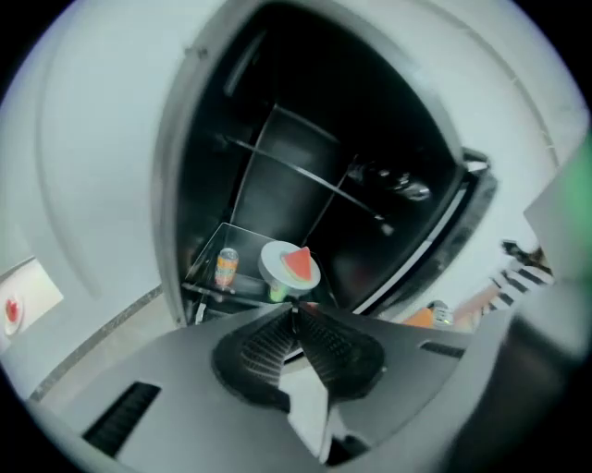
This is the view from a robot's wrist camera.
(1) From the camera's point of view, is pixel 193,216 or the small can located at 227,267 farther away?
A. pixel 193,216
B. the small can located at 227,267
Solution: B. the small can located at 227,267
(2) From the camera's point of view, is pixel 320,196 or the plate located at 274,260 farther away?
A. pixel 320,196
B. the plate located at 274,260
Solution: A. pixel 320,196
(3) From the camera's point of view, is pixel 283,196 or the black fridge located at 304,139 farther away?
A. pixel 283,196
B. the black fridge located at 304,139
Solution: A. pixel 283,196
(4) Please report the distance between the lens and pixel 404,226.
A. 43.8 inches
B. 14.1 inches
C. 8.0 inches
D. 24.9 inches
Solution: C. 8.0 inches
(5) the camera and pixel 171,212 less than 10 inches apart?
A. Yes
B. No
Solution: A. Yes
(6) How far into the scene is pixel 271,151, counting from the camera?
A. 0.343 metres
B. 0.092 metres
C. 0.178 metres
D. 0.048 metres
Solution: A. 0.343 metres
